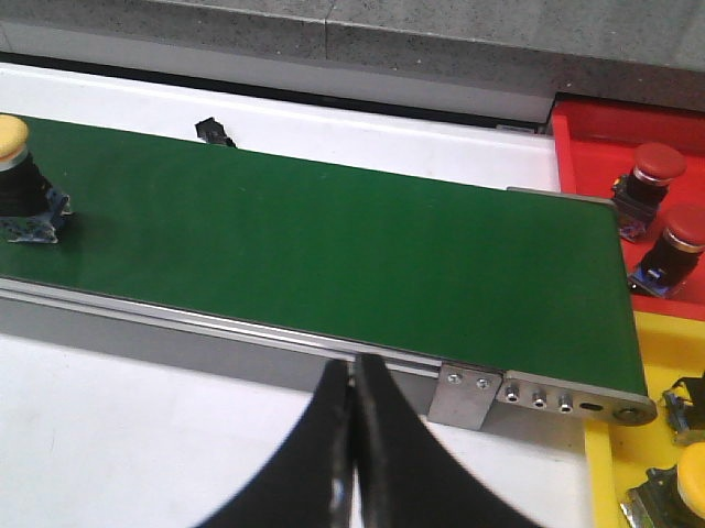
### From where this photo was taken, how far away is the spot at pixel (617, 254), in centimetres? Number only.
35.5

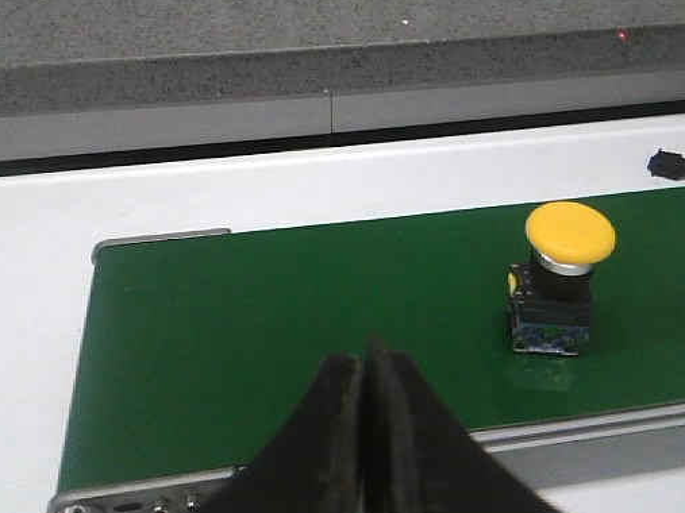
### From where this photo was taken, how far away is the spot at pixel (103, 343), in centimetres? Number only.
34.3

